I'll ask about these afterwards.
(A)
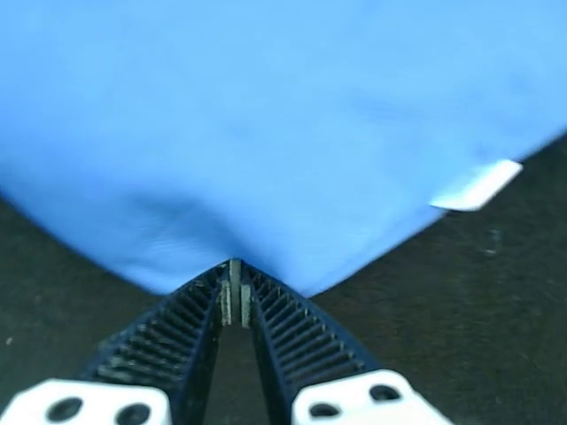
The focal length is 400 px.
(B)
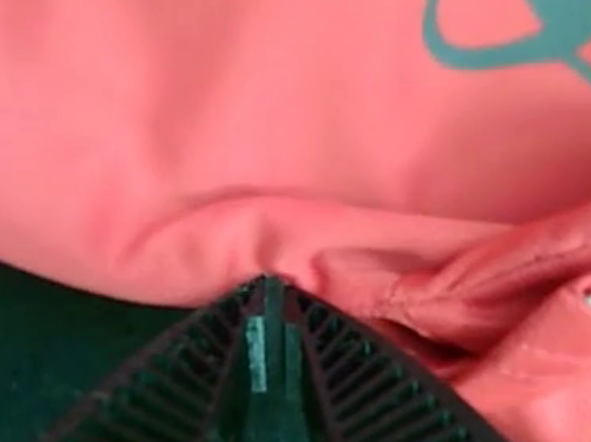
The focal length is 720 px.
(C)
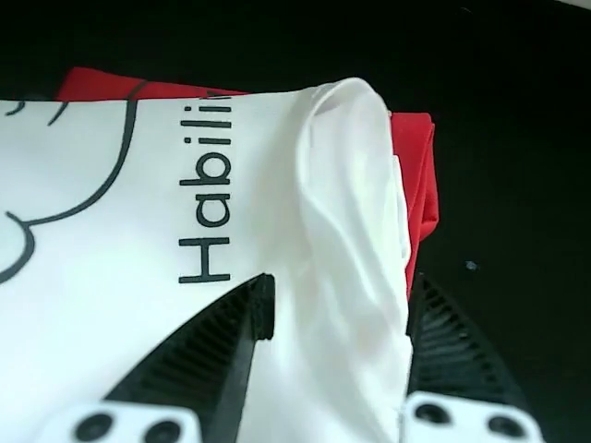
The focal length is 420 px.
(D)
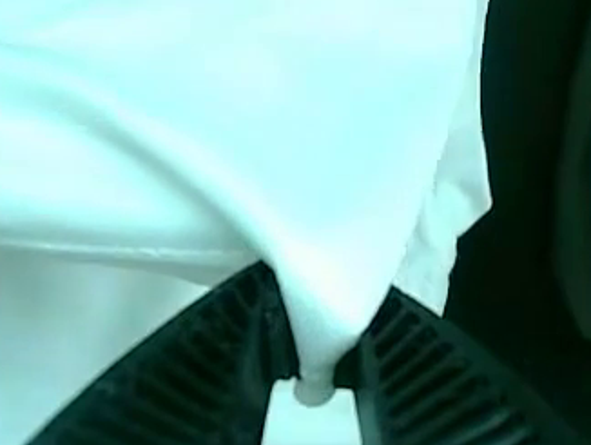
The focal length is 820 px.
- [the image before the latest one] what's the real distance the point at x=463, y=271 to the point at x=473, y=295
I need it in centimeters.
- 1.5 cm
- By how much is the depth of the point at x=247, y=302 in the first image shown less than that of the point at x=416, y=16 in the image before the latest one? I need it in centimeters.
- 14.9 cm
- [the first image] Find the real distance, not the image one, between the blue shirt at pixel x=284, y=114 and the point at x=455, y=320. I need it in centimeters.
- 9.8 cm
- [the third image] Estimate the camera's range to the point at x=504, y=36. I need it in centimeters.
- 28.4 cm
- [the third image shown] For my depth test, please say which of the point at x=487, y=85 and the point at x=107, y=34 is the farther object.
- the point at x=487, y=85
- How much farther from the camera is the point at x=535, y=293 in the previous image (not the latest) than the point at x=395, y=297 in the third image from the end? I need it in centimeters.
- 14.1 cm
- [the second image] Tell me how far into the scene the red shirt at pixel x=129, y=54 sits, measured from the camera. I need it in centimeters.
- 11.7 cm
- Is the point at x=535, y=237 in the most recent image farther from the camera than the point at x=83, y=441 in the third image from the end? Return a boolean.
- true
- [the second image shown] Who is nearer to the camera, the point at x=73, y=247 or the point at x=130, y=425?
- the point at x=130, y=425
